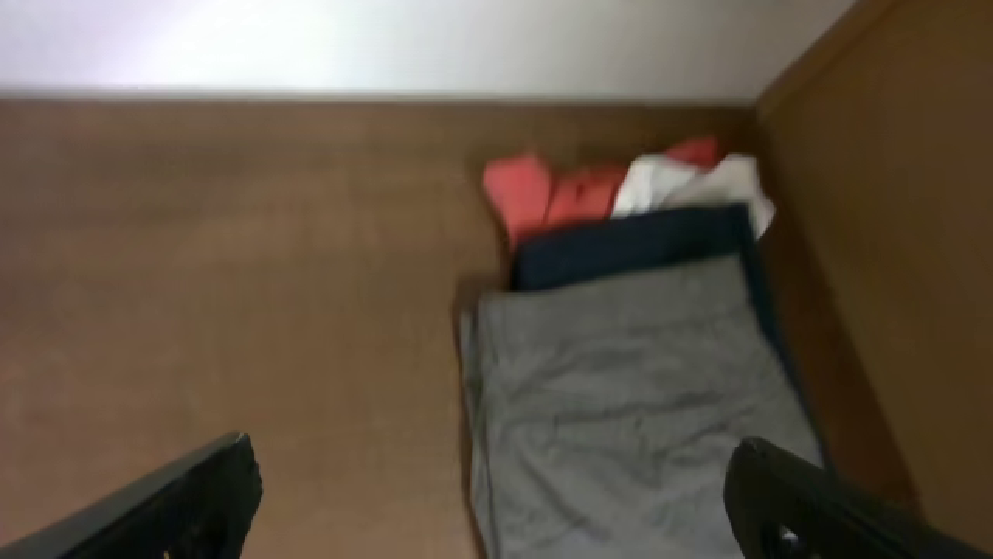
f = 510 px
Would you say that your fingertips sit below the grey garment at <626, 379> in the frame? yes
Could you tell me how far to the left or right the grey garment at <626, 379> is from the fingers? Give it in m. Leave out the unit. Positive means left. -0.095
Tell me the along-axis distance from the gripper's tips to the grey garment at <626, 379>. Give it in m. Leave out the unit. 0.227
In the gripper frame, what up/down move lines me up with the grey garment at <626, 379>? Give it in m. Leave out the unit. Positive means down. 0.145
